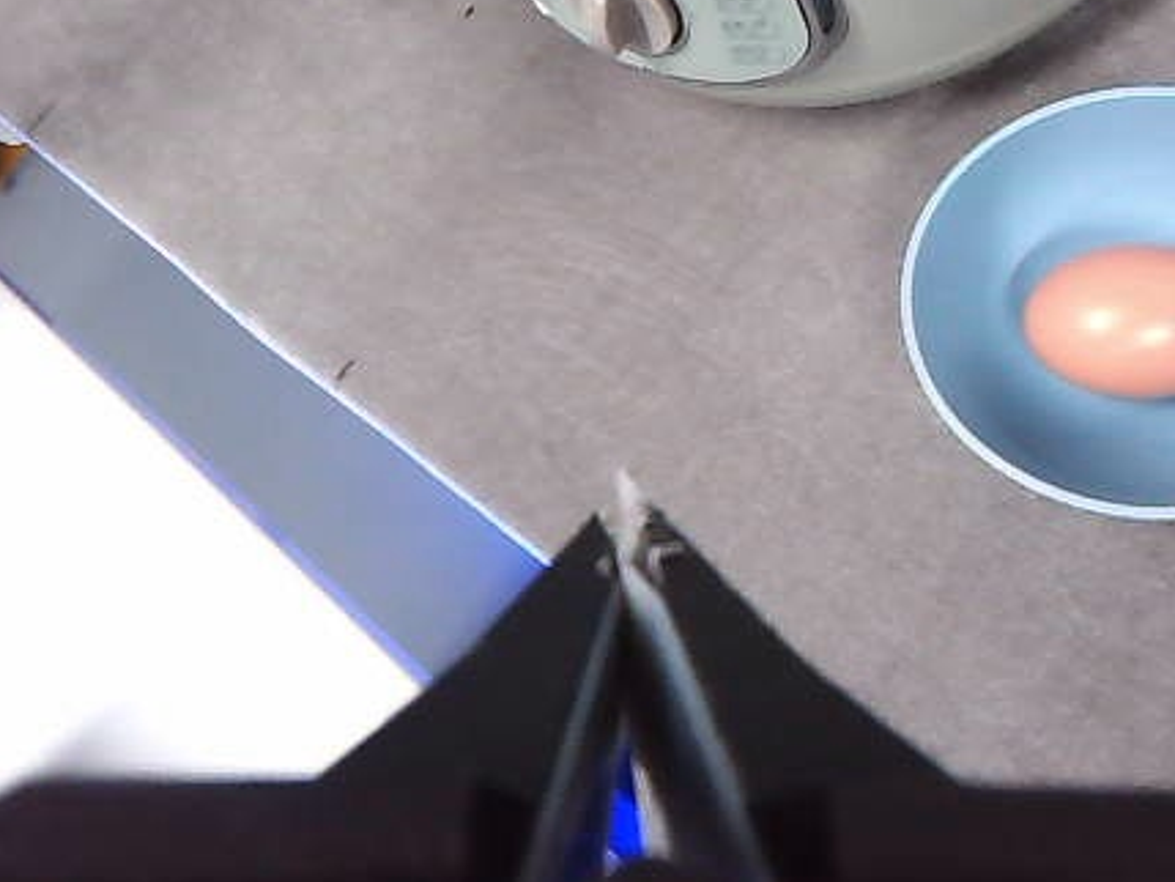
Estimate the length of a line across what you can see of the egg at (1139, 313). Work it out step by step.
Actual size: about 4.3 cm
Edge pixels: (1139, 245), (1139, 398)
Size in pixels = 398 - 245 = 153 px
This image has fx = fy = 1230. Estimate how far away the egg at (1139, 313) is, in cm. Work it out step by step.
Depth = focal length * actual size / size in pixels = 1230 * 4.3 / 153 = 34.6 cm
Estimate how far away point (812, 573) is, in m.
0.373
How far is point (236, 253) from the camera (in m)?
0.491
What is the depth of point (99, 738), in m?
0.443
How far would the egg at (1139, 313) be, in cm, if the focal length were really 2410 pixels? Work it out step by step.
Depth = focal length * actual size / size in pixels = 2410 * 4.3 / 153 = 67.7 cm
